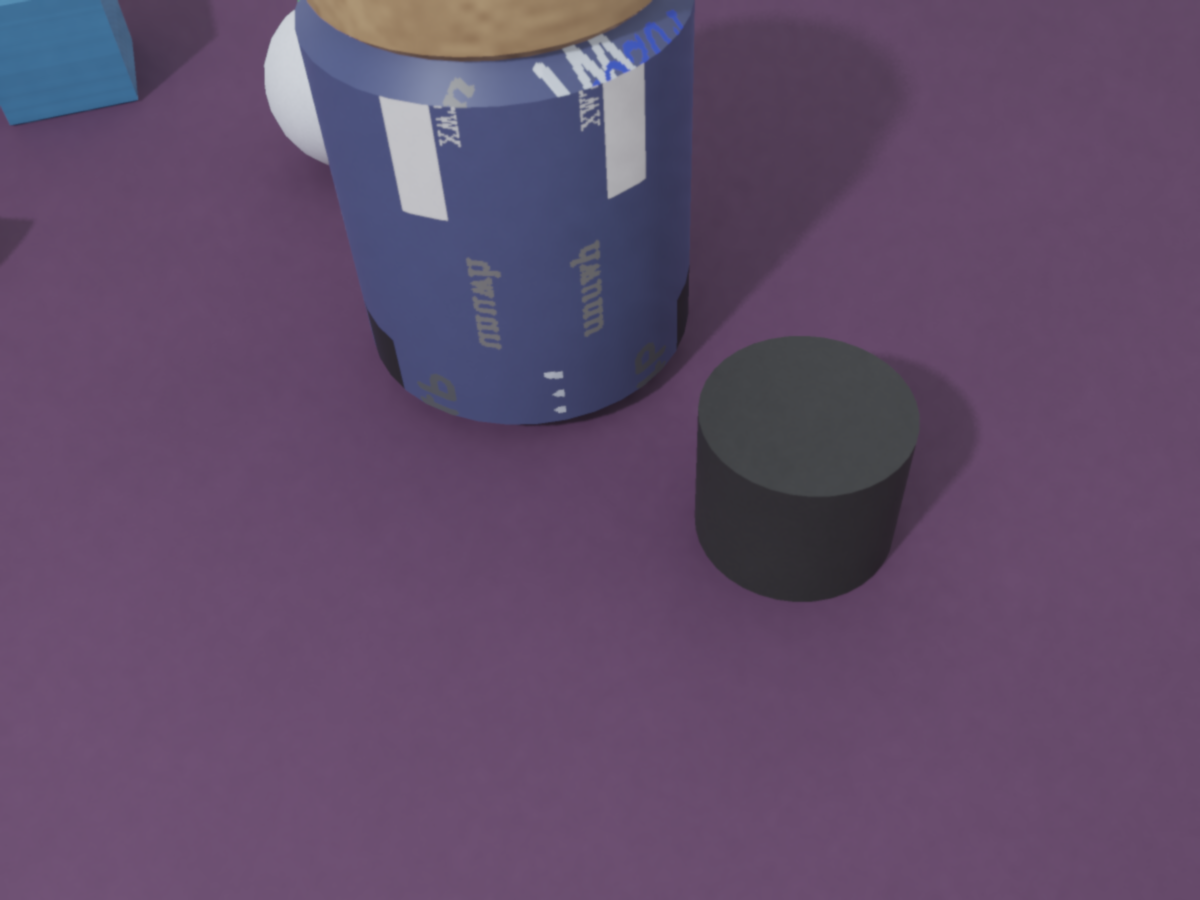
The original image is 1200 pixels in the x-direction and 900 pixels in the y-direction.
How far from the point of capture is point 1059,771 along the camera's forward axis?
19.1cm

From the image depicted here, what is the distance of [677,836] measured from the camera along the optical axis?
0.610 ft

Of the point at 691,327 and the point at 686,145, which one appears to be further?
the point at 691,327

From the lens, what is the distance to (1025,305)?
0.263 metres

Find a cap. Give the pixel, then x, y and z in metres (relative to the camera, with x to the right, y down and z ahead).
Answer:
(802, 466), at (0.034, 0.003, 0.195)

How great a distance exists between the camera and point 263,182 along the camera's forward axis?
30.6 cm

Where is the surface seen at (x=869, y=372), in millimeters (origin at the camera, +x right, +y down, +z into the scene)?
(48, -14, 208)

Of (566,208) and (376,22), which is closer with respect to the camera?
(376,22)

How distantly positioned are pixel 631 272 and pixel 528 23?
0.055 metres

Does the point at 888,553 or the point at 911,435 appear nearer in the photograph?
the point at 911,435

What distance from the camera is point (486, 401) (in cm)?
23.3

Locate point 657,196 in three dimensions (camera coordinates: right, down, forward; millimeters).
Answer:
(10, -46, 212)

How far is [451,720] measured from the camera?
20.1cm

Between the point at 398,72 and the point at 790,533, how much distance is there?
0.323 feet

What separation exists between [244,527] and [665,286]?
9.5 centimetres

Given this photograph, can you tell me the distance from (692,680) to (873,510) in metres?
0.043

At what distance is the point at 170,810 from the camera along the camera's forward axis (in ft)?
0.631

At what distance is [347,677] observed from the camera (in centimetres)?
20.7
